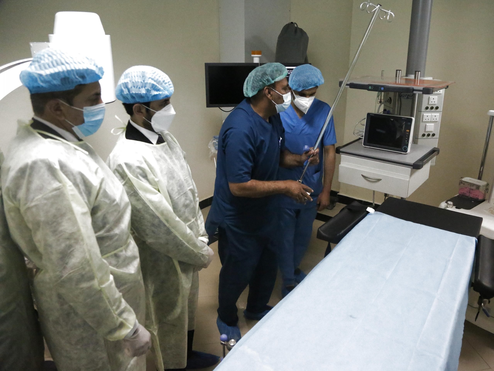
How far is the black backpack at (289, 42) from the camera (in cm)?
305.3
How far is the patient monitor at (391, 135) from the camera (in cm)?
213.1
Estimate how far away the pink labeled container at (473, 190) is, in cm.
212.7
